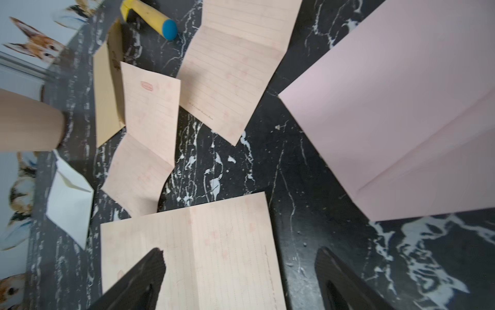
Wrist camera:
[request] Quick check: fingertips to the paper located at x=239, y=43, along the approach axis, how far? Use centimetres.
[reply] 17.3
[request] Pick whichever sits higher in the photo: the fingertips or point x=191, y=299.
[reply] the fingertips
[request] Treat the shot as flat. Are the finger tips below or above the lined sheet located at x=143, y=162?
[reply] below
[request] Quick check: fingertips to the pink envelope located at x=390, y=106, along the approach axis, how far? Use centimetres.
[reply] 7.0
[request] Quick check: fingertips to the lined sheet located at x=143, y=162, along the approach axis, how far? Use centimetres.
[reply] 17.2
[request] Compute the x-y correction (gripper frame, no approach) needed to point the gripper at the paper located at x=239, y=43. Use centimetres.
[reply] 0.2 to the left; 10.8 up
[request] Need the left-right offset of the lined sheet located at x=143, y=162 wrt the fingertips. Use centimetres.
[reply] 15.1 to the left
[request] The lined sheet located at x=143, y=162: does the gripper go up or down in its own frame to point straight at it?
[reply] down
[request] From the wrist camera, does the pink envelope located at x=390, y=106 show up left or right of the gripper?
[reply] right
